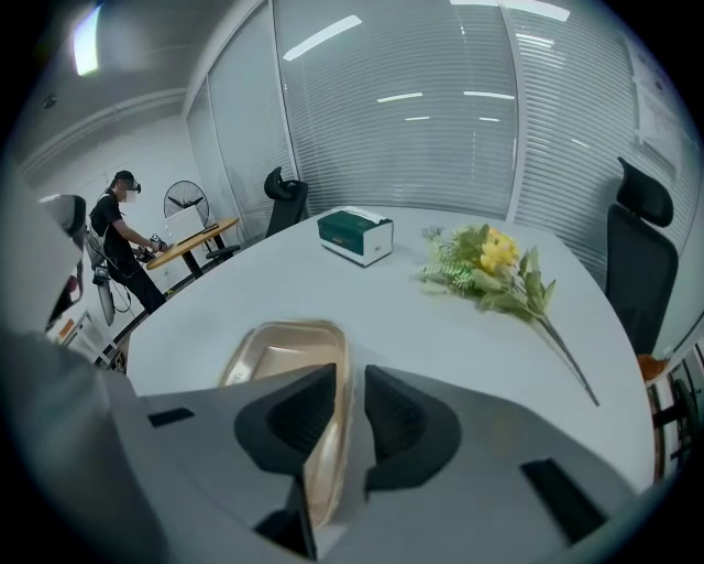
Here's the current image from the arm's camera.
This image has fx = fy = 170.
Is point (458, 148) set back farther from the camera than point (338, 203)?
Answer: No.
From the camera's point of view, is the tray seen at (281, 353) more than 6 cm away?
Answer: Yes.
